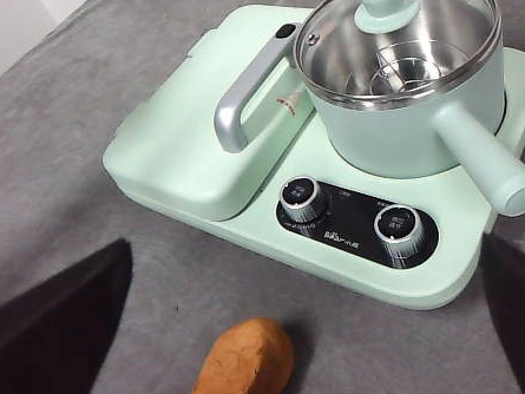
- Looking down the gripper's axis, how far ahead of the tips is the lid at (402, 34)?
- 30.6 cm
- Determine if the lid at (402, 34) is positioned left of the end effector. Answer yes or no.
- No
